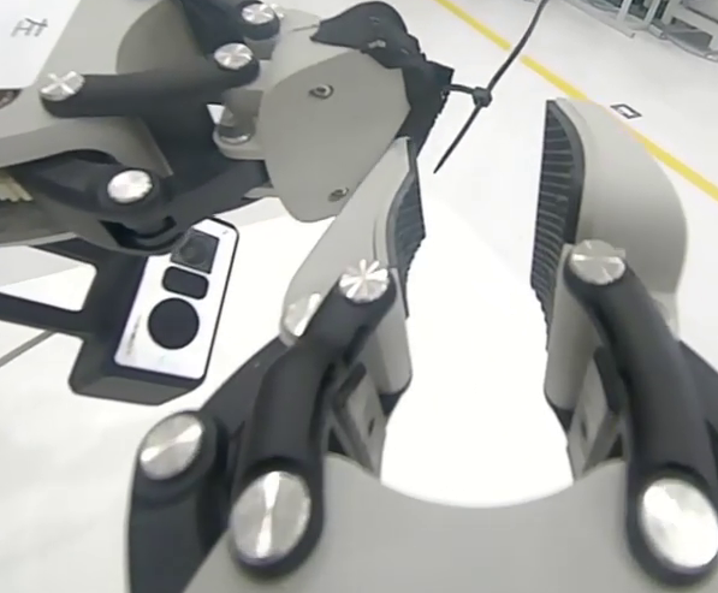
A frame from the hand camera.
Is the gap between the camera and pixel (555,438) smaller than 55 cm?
yes
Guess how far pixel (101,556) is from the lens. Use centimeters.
33.0 cm
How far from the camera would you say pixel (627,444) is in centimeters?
6.9 cm
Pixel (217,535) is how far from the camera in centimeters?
7.8 cm
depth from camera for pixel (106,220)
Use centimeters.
12.9 cm
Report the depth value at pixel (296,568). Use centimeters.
6.8 cm
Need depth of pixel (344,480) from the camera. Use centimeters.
7.3 cm
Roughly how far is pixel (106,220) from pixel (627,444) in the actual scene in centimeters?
11.1 cm
